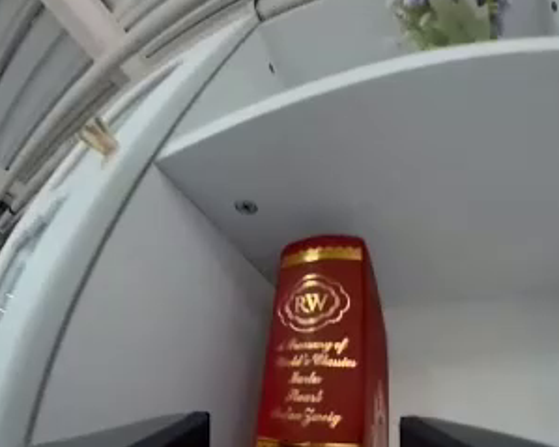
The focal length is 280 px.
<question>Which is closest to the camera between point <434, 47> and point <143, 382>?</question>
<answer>Point <143, 382></answer>
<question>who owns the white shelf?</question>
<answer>I can't tell who owns the shelf from this photo.</answer>
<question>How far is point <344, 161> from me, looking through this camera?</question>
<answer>16.2 cm</answer>
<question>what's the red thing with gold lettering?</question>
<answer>It looks like a book standing upright, with its spine facing the camera.</answer>
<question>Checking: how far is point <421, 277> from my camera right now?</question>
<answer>22.1 cm</answer>
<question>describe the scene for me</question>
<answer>The camera is looking slightly up into a white shelf compartment, where a single upright item stands near the left side panel. Some greenery is partly visible above the shelf, and a ceiling with beams shows at the upper left. Dark gripper tips poke in at the bottom edge.</answer>
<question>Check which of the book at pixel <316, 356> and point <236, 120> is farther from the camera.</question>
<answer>Point <236, 120></answer>
